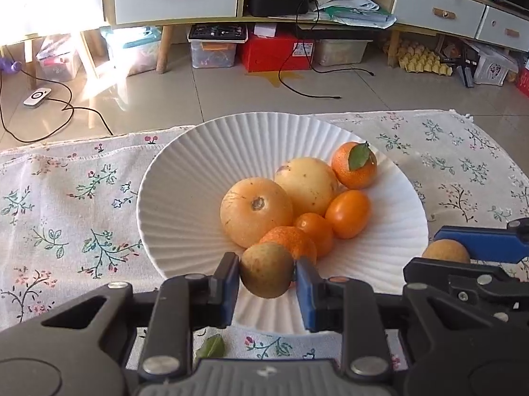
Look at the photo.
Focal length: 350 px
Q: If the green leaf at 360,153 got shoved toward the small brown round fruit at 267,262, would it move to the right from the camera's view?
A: no
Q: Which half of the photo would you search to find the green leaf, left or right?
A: right
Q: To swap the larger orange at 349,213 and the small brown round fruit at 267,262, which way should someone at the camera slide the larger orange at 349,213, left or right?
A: left
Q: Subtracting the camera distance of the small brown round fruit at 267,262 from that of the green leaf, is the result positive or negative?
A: positive
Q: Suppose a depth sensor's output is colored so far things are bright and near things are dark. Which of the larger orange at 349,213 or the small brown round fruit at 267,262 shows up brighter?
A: the larger orange
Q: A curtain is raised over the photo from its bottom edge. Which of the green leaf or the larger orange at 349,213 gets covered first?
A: the larger orange
